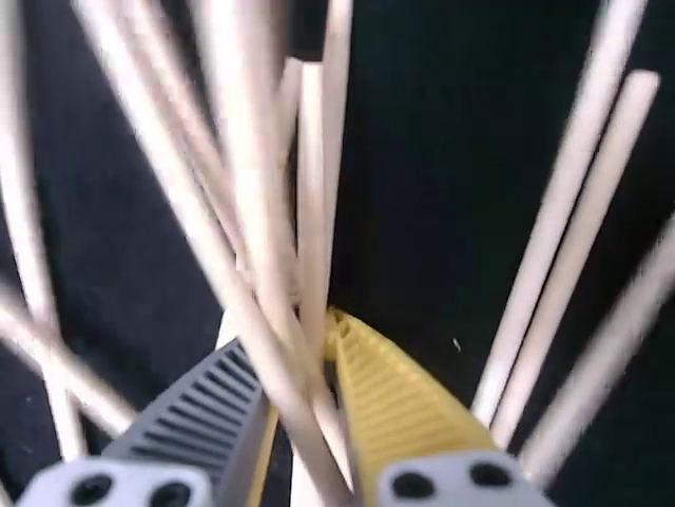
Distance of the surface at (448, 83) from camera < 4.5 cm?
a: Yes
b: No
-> b
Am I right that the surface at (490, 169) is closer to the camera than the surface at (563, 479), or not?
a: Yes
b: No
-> a
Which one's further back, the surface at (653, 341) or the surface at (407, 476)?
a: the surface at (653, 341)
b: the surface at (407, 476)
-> a
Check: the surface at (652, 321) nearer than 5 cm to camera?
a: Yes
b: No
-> b
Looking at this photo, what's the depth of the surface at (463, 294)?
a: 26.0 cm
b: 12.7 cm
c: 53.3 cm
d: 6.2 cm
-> b
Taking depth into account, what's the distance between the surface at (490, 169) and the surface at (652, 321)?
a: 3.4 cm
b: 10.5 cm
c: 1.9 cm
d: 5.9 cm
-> d
